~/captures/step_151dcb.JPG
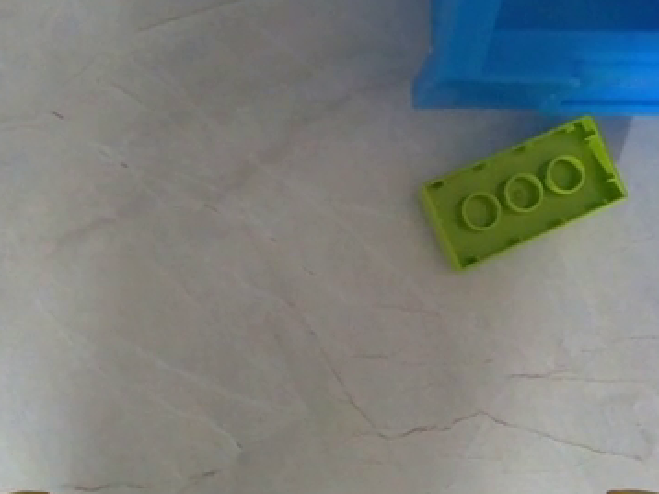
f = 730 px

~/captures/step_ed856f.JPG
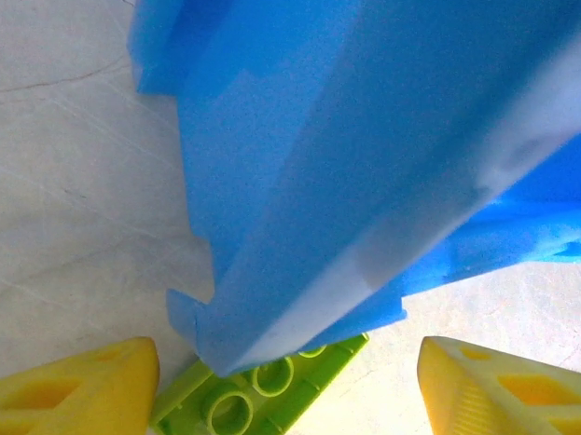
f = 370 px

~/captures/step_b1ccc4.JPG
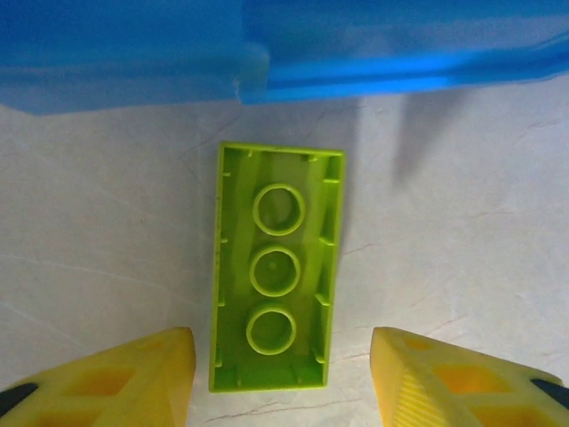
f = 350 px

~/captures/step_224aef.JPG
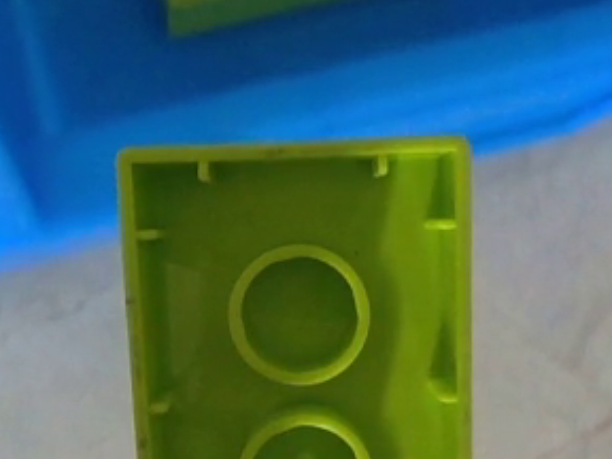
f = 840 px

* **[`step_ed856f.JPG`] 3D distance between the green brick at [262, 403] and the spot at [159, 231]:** 5.9 centimeters
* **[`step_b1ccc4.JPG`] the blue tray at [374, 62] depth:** 6.3 centimeters
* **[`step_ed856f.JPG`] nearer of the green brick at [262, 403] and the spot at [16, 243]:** the spot at [16, 243]
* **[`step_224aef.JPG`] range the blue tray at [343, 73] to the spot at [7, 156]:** 5.1 centimeters
